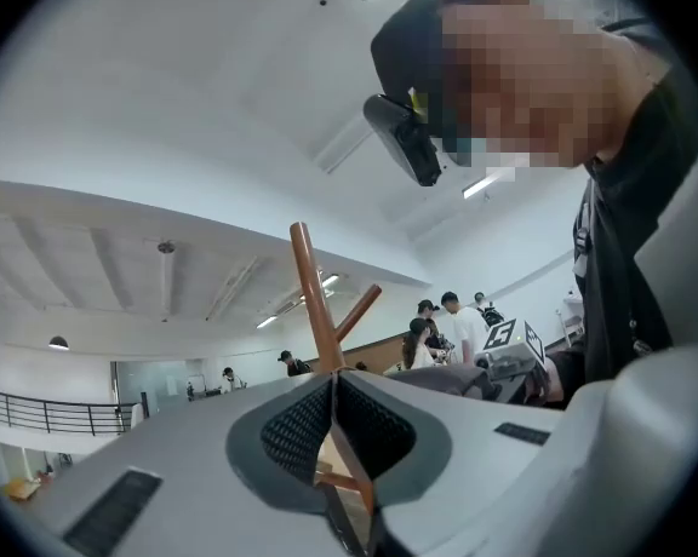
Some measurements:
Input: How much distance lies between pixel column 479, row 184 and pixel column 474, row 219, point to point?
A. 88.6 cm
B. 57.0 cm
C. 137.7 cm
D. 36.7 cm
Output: C. 137.7 cm
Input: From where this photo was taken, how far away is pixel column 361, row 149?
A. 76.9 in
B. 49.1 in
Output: A. 76.9 in
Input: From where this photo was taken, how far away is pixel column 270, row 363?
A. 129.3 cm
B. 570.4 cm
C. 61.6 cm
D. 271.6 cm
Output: B. 570.4 cm
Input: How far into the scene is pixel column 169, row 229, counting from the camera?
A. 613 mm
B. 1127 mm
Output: A. 613 mm
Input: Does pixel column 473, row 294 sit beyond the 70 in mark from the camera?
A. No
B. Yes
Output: B. Yes
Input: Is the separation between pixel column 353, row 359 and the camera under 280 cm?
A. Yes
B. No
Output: B. No
